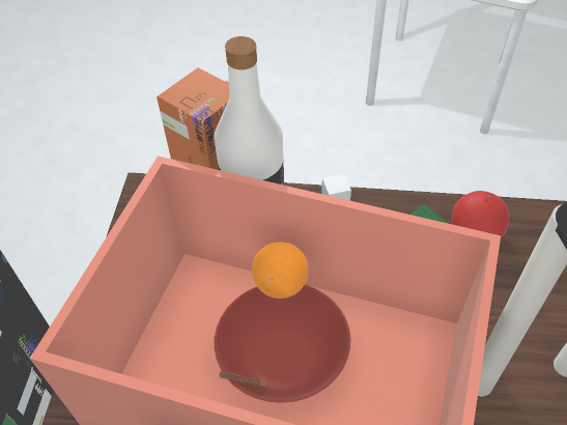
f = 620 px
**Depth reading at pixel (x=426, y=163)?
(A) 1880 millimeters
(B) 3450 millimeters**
A

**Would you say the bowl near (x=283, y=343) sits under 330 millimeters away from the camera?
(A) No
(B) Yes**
A

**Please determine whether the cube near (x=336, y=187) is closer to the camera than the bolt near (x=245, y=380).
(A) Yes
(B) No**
B

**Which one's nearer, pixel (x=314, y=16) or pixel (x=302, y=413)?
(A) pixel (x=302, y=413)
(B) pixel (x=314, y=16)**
A

